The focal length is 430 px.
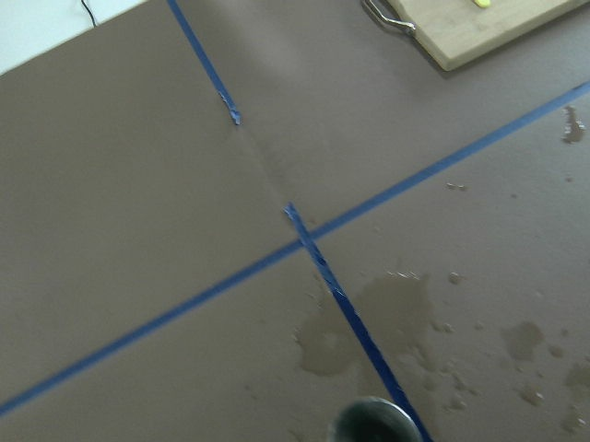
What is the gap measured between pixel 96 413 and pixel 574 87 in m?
0.532

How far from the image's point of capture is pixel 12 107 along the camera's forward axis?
0.527 meters

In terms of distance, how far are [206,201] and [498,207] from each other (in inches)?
10.74

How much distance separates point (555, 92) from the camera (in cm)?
41.3

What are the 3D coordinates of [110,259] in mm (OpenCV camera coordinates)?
(-183, 35, 423)

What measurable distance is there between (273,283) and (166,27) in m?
0.366

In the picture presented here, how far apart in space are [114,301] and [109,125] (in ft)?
0.686

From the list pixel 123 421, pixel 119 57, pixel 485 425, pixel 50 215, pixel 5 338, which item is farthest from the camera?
pixel 119 57

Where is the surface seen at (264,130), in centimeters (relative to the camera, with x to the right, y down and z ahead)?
(-3.3, -9.8, 45.3)

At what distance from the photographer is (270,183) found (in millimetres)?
426

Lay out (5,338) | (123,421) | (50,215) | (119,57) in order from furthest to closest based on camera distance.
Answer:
1. (119,57)
2. (50,215)
3. (5,338)
4. (123,421)

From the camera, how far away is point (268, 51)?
1.623 ft

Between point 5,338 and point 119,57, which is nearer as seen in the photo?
point 5,338

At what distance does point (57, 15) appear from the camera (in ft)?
2.459

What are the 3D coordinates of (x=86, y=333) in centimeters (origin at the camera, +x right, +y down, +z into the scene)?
(-19.4, 10.2, 39.7)

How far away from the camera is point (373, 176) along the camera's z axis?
41.0 cm

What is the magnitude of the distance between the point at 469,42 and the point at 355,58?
0.382 ft

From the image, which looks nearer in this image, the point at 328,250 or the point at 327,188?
the point at 328,250

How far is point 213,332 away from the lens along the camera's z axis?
0.377 meters

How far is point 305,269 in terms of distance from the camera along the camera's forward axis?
1.265 ft

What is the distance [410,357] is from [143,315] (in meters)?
0.238

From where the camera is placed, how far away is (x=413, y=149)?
41.4 centimetres

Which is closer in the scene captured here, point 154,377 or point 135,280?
point 154,377
